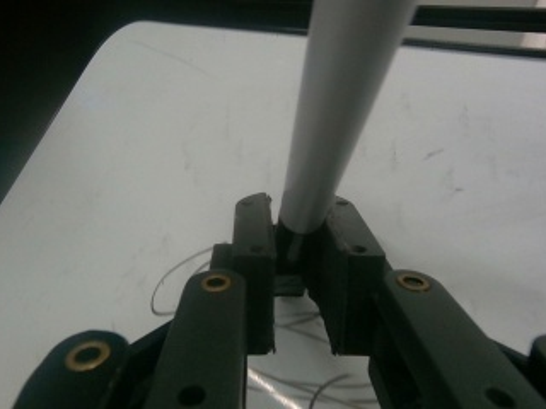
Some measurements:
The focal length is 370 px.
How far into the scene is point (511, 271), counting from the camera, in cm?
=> Around 10 cm.
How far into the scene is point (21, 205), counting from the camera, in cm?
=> Around 21 cm.
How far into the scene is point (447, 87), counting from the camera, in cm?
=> Around 12 cm.
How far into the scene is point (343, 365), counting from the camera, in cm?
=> Around 10 cm.
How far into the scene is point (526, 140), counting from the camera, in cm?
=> Around 11 cm.
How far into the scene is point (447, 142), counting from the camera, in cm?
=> Around 11 cm.
